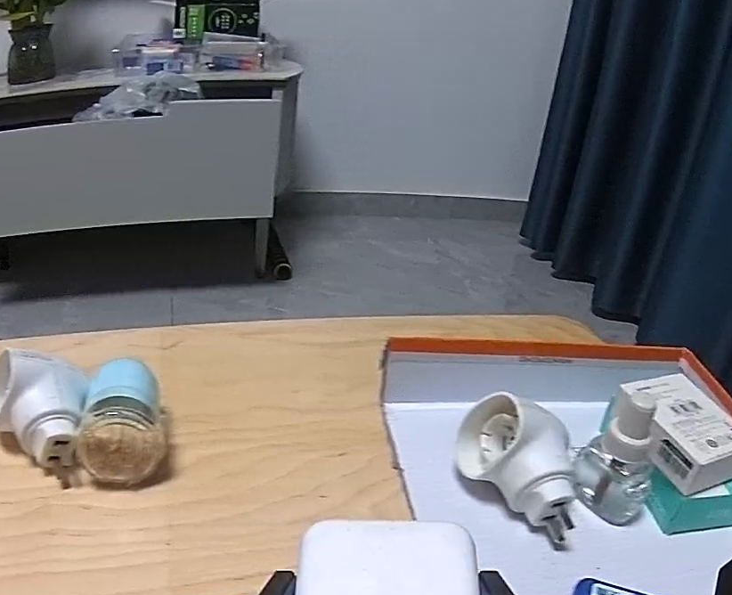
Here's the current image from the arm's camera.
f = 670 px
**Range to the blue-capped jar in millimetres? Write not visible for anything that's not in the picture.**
Approximately 315 mm.

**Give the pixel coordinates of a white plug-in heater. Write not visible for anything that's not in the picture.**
(512, 457)

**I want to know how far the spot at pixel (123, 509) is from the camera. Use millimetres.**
Approximately 312 mm.

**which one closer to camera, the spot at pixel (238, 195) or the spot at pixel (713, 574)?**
The spot at pixel (713, 574).

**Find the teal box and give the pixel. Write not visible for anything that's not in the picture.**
(703, 510)

